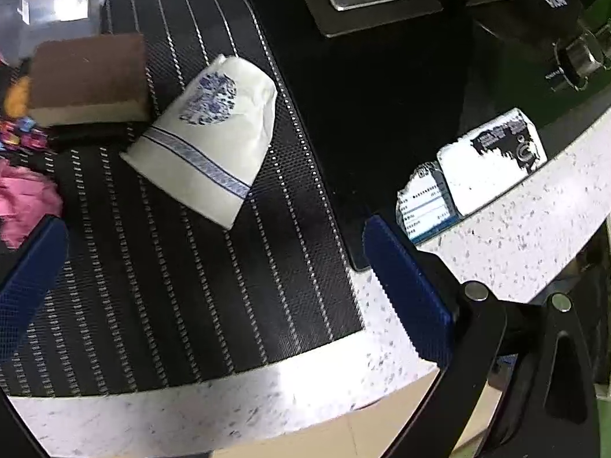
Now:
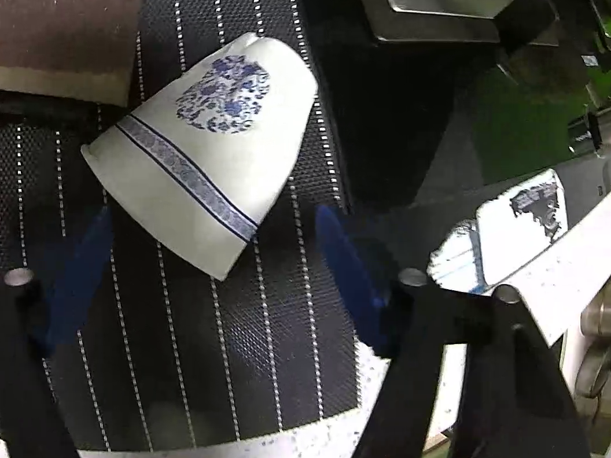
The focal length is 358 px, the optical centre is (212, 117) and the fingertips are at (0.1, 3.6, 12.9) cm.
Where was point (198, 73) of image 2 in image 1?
[191, 89]
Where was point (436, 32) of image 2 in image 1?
[378, 18]
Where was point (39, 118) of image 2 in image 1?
[90, 139]
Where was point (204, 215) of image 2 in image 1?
[211, 184]
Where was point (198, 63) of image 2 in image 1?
[191, 82]
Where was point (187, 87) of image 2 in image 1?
[185, 100]
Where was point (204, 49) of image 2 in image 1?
[195, 71]
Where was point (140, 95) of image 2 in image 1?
[155, 111]
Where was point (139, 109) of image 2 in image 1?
[156, 121]
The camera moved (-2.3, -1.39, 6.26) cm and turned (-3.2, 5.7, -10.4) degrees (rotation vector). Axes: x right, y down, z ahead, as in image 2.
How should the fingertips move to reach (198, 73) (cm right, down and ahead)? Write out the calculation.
In image 1: (191, 89)
Lens distortion: small
Without the rotation = (191, 89) rotated by (3.2, -5.7, 10.4) degrees = (162, 62)
Shift in x = 162 - 198 = -36 px
Pixels from centre = 162 - 212 = -50 px
Depth = (focal length * move right - pixels from centre * move ahead) / shift = (358 * (-2.3) - (-50) * 6.26) / (-36) = (-823.4 - (-313)) / (-36) = -510.4 / (-36) = 14.2 cm
Right of the camera = (x - centre x) * depth / focal length = (198 - 212) * 14.2 / 358 = -0.6 cm
Down from the camera = (y - centre y) * depth / focal length = (73 - 117) * 14.2 / 358 = -1.7 cm
Offset = (right, down, depth) - fingertips = (-0.6, -1.7, 14.2) - (0.1, 3.6, 12.9) = (-0.7, -5.3, 1.3) cm
Between the fingers? no
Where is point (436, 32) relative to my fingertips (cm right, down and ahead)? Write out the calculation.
In image 1: (378, 18)
Lens distortion: too large to triangulate
Depth ~ 17.5 cm
Right of the camera ~ 13.1 cm
Down from the camera ~ -5.0 cm
Offset = (right, down, depth) - fingertips = (13.1, -5.0, 17.5) - (0.1, 3.6, 12.9) = (13.0, -8.6, 4.6) cm
Between the fingers? no
